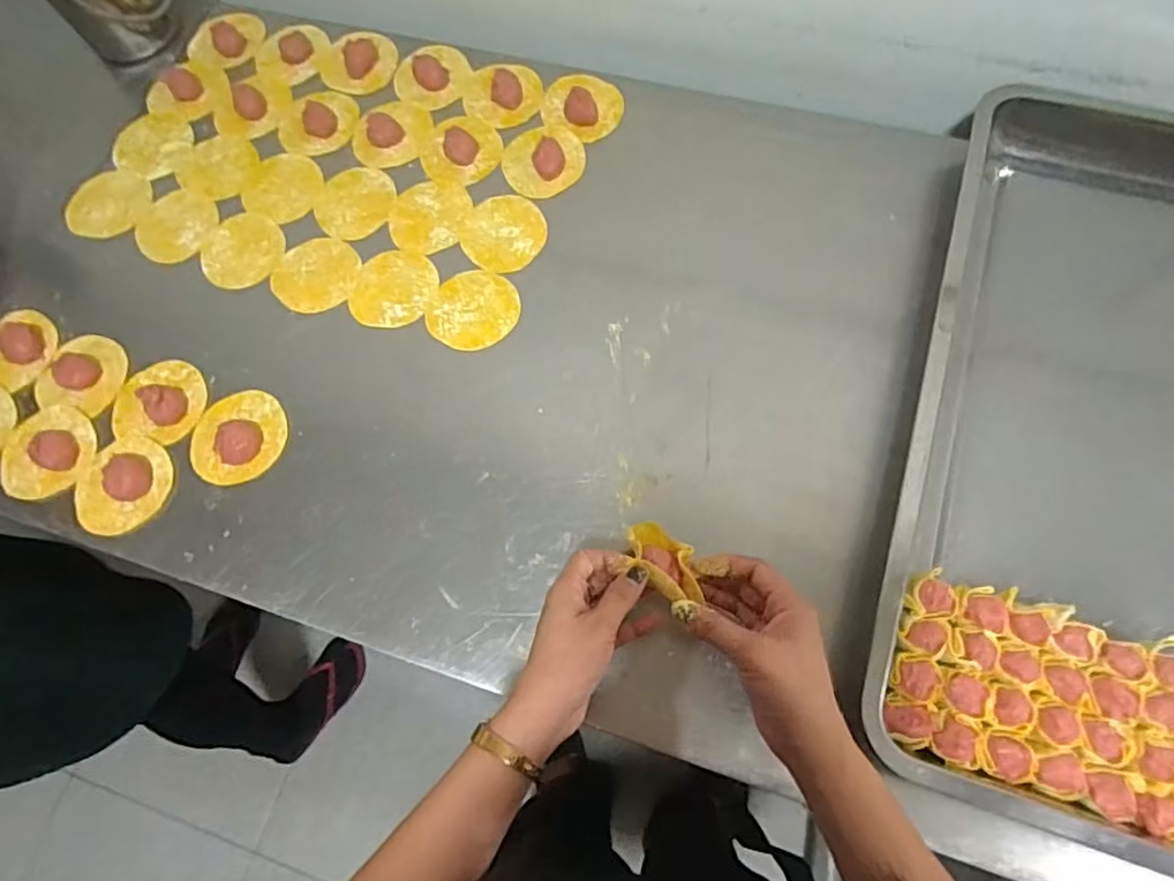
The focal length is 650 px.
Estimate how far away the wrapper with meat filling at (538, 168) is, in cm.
64.3
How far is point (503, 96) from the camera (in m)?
0.664
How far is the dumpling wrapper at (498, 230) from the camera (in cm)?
62.3
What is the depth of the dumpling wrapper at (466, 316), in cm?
59.5
